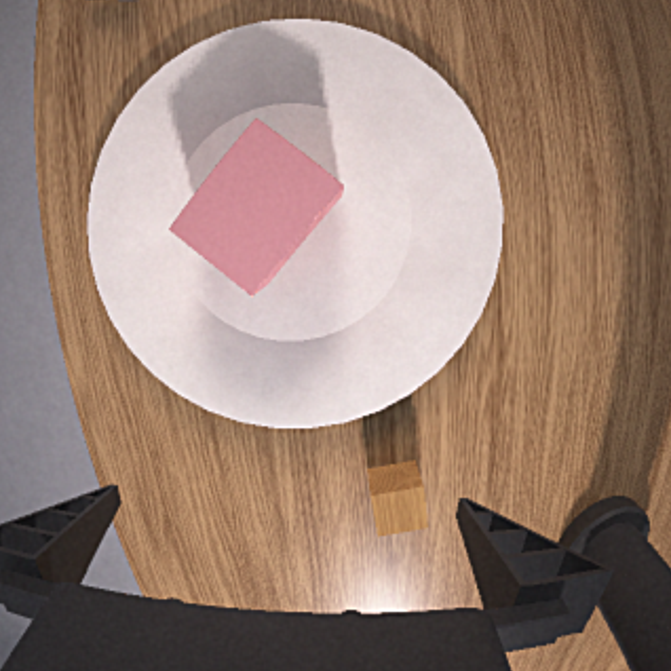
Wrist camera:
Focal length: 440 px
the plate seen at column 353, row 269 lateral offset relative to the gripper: Right 1.1 in.
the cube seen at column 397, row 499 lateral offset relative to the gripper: Right 2.3 in.
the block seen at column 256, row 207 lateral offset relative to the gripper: Left 0.7 in.
